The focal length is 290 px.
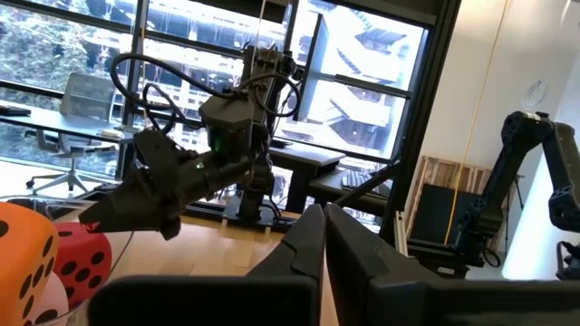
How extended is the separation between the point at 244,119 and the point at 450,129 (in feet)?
8.200

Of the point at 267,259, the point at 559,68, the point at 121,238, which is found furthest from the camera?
the point at 559,68

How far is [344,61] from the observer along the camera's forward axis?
7.986ft

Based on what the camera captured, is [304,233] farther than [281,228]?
No

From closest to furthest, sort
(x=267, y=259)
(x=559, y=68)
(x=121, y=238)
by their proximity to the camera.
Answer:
1. (x=267, y=259)
2. (x=121, y=238)
3. (x=559, y=68)

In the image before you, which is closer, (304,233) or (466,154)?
(304,233)

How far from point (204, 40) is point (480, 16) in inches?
86.52

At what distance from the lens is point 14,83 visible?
7.828 ft

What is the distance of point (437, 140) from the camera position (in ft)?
8.046

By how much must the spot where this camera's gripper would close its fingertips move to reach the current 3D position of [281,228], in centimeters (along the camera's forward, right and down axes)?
(61.0, -3.8, 13.5)

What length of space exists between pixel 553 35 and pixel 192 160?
3.110 meters

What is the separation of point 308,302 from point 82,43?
9.974ft

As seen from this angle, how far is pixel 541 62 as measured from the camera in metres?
2.346

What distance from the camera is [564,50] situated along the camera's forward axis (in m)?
2.333

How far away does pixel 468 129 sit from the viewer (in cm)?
244.4

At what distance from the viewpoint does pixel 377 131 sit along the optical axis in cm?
254.9

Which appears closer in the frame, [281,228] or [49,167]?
[281,228]

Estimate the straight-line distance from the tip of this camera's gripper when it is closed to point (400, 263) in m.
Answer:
0.047

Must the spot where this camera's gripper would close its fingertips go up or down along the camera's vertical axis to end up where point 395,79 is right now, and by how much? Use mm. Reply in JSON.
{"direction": "up", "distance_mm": 754}

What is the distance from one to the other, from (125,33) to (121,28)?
4.8 centimetres

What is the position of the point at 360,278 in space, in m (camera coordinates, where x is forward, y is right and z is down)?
(0.065, 0.015, 0.025)

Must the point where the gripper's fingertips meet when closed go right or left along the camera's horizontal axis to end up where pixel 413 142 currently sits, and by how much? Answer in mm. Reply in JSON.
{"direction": "right", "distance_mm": 274}

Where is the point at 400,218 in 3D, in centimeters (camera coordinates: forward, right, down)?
(71.6, 26.3, 12.9)

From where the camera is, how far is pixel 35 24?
7.571 feet

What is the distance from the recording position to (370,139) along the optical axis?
2.558 meters

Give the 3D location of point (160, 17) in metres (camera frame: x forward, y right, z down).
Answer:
(2.317, -1.051, -1.184)

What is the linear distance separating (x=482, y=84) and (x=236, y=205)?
2457 millimetres
